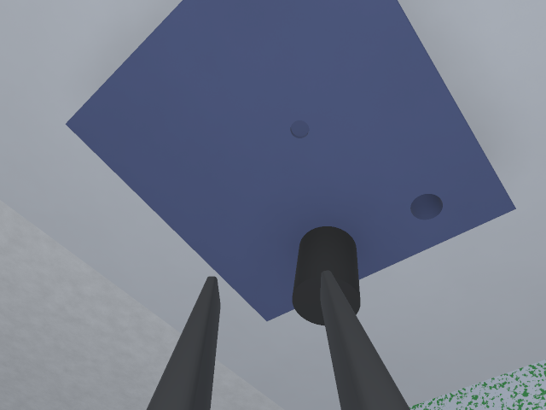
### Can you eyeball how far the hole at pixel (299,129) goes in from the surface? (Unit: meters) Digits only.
0.003

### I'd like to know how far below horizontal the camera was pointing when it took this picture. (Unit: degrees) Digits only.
58

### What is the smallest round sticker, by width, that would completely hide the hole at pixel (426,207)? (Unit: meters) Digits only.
0.018

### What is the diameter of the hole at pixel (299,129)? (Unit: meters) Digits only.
0.010

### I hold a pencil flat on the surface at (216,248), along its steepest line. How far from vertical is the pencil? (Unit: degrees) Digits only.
90

